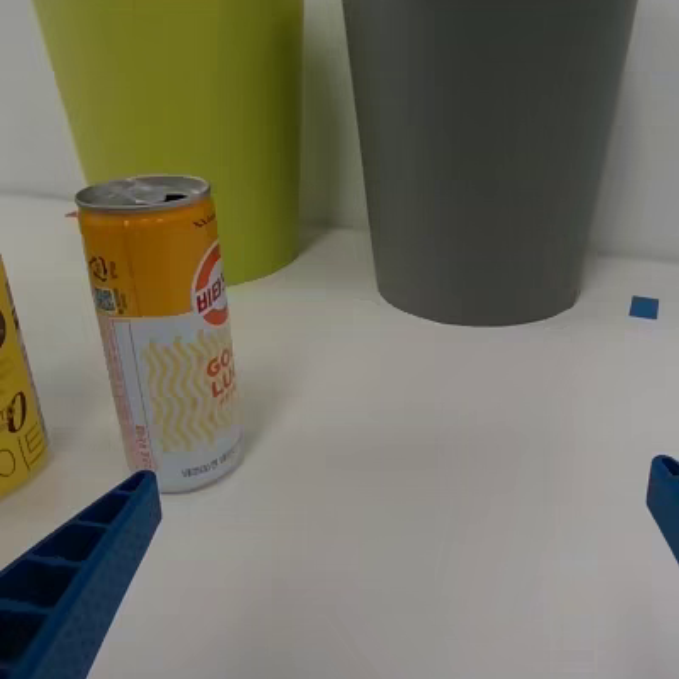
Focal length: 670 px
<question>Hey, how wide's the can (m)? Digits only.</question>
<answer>0.051</answer>
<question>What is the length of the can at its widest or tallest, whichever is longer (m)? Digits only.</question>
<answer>0.140</answer>
